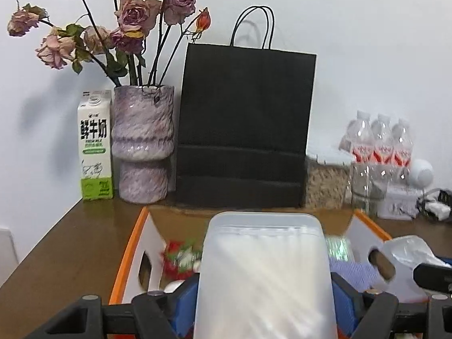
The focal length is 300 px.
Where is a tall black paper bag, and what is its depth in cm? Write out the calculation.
Pixel: (244, 125)
Endpoints: (177, 123), (307, 134)
Size in the image = √((307 - 177)² + (134 - 123)²) = 130 px
Real size ≈ 25.7 cm
Depth = focal length · real size / size in the image = 300 · 25.7 / 130 = 59.3 cm
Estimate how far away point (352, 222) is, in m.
0.481
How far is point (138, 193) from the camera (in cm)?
58.7
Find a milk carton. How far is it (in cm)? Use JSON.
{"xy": [95, 145], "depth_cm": 54.9}
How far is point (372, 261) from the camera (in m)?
0.410
